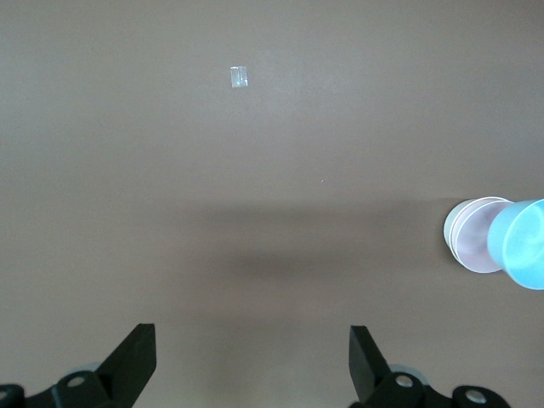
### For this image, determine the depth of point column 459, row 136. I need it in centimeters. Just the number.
51.9

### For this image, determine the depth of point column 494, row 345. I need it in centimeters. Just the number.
59.7

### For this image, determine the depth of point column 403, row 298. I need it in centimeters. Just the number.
58.1

